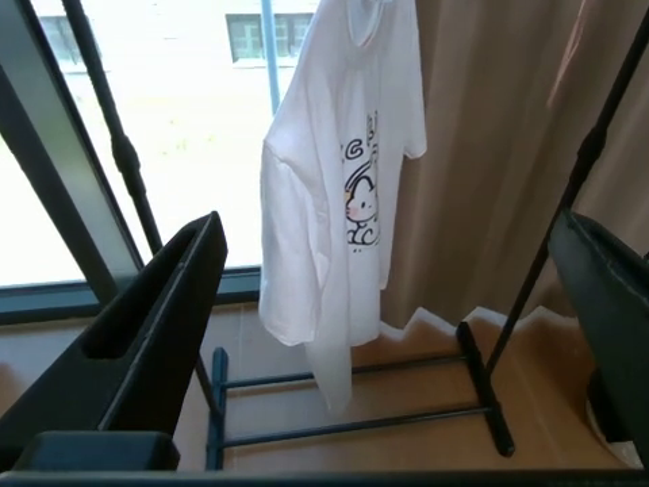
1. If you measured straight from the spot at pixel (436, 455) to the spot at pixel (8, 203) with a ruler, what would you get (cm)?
I'd say 129.8 centimetres.
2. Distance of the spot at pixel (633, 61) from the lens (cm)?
About 58.6 centimetres.
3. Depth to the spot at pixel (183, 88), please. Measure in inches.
That's 40.9 inches.
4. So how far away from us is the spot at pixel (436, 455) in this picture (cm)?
The spot at pixel (436, 455) sits about 113.9 centimetres away.
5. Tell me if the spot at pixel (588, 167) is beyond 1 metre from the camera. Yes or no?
no
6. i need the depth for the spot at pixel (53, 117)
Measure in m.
0.980 metres or so.
